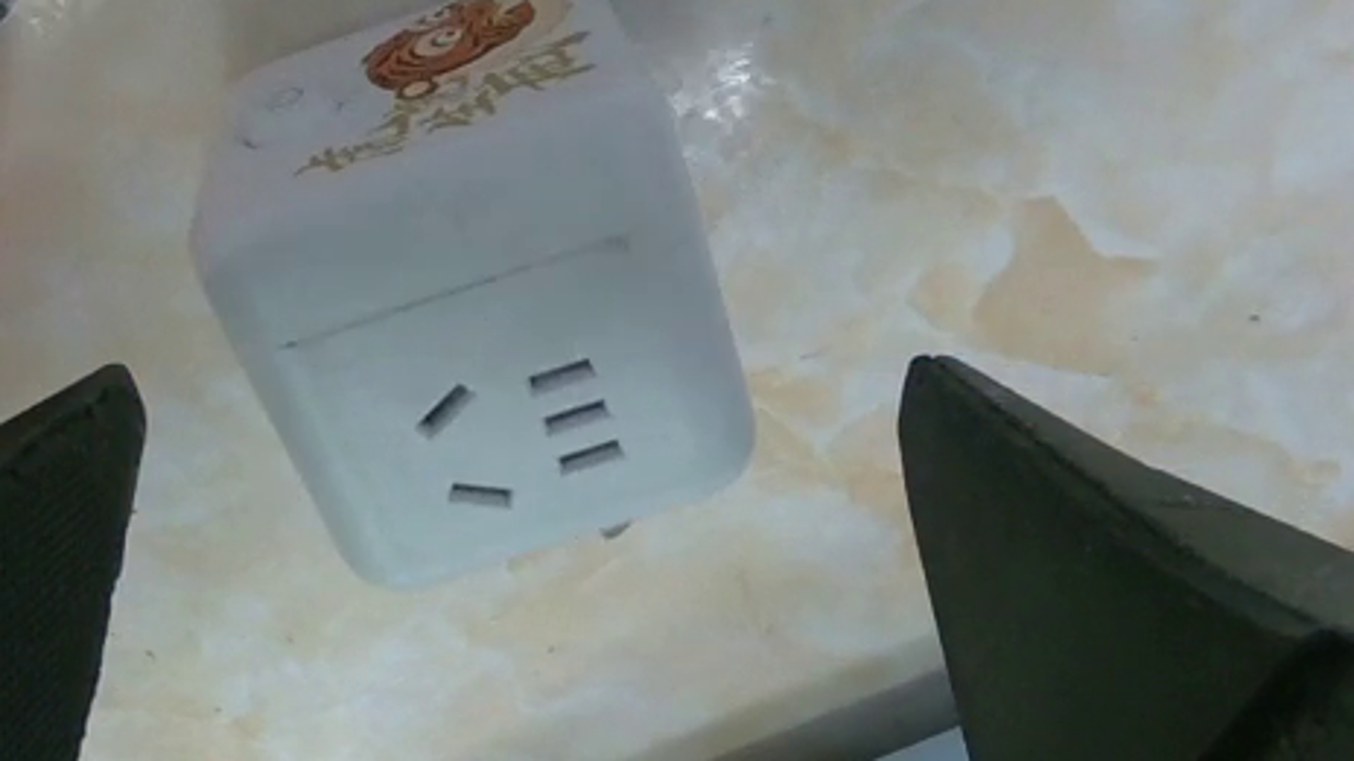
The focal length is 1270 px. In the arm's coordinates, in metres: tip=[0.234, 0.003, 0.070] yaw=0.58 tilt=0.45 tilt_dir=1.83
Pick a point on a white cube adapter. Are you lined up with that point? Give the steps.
White cube adapter: pixel (450, 255)
Going straight down, the gripper lands at: (528, 388)
Gap right in the picture: about -0.009 m
Gap up in the picture: about 0.019 m
Picture right, in the arm's axes = (cos(yaw), sin(yaw)) = (cos(0.58), sin(0.58)) = (0.836, 0.548)
Picture up, in the arm's axes = (-sin(yaw), cos(yaw)) = (-0.548, 0.836)
Move = gap right * picture right + gap up * picture up = -0.009 * (0.836, 0.548) + 0.019 * (-0.548, 0.836) = (-0.018, 0.011) m
Goal = tip + move = (0.234, 0.003) + (-0.018, 0.011) = (0.216, 0.014) m
Distance to move = sqrt((-0.018)^2 + 0.011^2) = 0.021 m
Lined up (within 0.02 m)? 0.021 >= 0.02, so no
